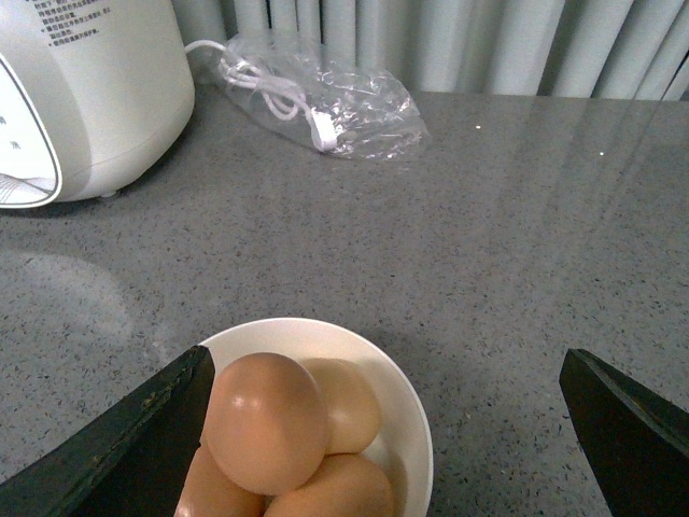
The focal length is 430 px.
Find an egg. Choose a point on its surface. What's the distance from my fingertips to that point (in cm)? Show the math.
Where the fingertips would meet: pixel (378, 360), depth: about 10.0 cm
Egg: pixel (266, 417), depth: about 13.2 cm
Forward = object depth - fingertip depth = 13.2 - 10.0 = 3.2 cm
Right of the fingertips: about -3.2 cm
Down from the fingertips: about 2.5 cm
Total distance = sqrt(forward^2 + right^2 + down^2) = sqrt(3.2^2 + (-3.2)^2 + 2.5^2) = 5.2 cm
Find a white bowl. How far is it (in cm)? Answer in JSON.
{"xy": [403, 447], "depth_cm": 17.5}
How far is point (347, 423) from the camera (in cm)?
17.5
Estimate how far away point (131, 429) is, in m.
0.070
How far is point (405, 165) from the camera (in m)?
0.392
